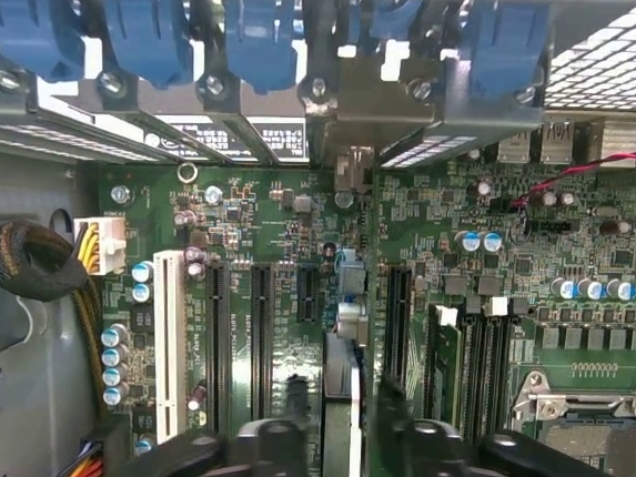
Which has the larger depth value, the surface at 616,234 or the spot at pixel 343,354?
the surface at 616,234
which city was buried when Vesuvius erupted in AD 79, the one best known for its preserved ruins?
Pompeii was buried by the eruption of Vesuvius in AD 79.
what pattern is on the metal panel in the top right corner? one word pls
Mesh
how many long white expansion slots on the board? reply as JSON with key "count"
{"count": 1}
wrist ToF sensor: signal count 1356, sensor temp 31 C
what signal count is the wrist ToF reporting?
The wrist ToF sensor reports a signal count of 1356.
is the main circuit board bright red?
No, the circuit board is green.
